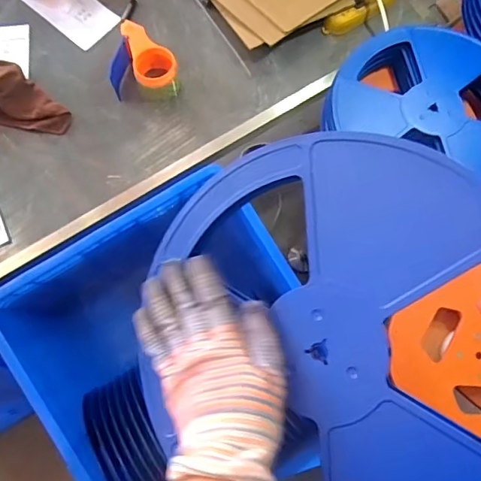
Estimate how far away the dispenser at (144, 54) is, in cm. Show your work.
Edges: (121, 22), (120, 98)
Actual span ≈ 14.7 cm
Span in pixels = √((121 − 120)² + (98 − 22)²) = 76 px
Focal length ≈ 470 px
Distance = focal length × actual span ÷ span in pixels = 470 × 14.7 ÷ 76 = 90.9 cm
